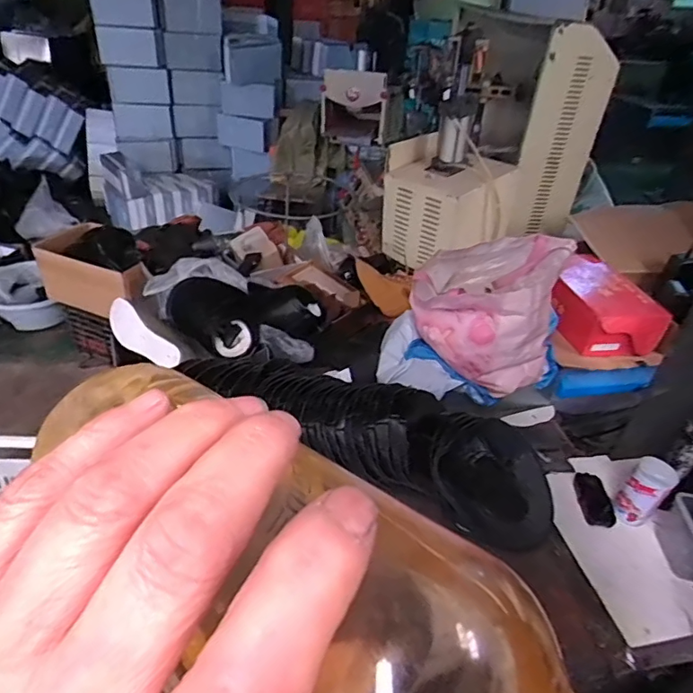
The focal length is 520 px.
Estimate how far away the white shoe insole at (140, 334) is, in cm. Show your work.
Opposite edges: (111, 304), (177, 366)
True size ≈ 19.5 cm
Size in pixels = √((177 - 111)² + (366 - 304)²) = 91 px
Depth = focal length · true size / size in pixels = 520 · 19.5 / 91 = 111.4 cm
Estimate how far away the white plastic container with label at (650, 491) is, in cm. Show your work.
Opposite edges: (665, 462), (622, 522)
True size ≈ 14.0 cm
Size in pixels = √((665 - 622)² + (522 - 462)²) = 74 px
Depth = focal length · true size / size in pixels = 520 · 14.0 / 74 = 98.4 cm
